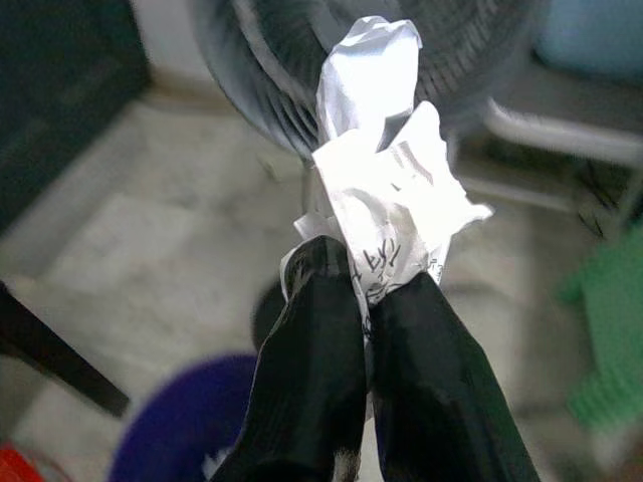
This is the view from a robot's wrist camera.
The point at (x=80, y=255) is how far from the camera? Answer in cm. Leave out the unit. 93.7
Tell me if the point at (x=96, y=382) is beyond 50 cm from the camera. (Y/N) Y
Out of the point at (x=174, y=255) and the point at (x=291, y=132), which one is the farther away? point at (x=174, y=255)
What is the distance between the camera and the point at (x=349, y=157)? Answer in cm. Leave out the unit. 7.7
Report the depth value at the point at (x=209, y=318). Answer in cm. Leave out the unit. 86.6
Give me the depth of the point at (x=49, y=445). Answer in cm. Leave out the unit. 76.7
